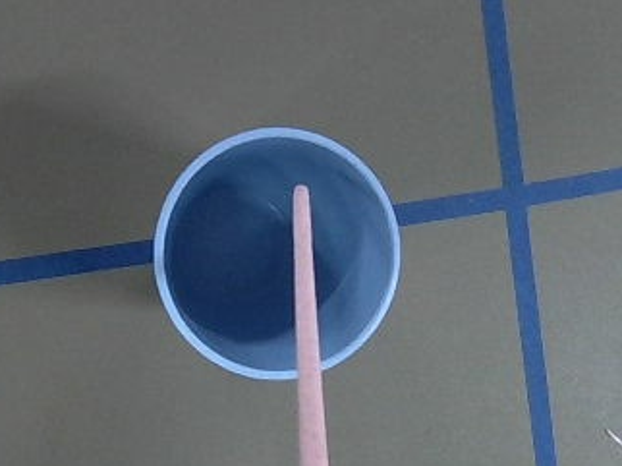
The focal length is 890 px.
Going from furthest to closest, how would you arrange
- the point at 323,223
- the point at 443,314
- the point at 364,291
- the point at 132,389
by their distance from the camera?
the point at 443,314
the point at 132,389
the point at 323,223
the point at 364,291

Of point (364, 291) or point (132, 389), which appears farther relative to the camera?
point (132, 389)

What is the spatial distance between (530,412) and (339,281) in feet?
0.45

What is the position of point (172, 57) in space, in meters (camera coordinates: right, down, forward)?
(-0.057, -0.072, 0.376)

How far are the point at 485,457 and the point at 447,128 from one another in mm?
149

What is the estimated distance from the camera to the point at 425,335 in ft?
1.31

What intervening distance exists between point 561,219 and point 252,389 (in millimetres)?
159

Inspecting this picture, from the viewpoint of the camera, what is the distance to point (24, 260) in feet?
1.19

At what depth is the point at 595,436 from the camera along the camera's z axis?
1.372 ft

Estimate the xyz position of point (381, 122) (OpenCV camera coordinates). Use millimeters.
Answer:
(30, -47, 395)

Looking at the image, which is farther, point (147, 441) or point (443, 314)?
point (443, 314)

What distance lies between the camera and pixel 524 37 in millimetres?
409

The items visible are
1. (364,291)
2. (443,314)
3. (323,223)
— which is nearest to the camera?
(364,291)

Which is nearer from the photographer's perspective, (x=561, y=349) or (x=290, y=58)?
(x=290, y=58)

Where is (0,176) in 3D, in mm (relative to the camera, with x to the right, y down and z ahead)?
(-126, -23, 360)

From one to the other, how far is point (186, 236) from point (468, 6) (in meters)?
0.16

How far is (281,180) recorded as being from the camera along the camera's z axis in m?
0.35

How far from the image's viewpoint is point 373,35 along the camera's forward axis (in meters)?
0.39

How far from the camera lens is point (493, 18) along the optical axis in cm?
40.6

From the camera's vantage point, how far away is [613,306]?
42.0 cm

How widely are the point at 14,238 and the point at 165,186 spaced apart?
6.5 cm

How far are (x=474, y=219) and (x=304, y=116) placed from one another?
3.49 inches

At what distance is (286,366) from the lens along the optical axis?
0.29m
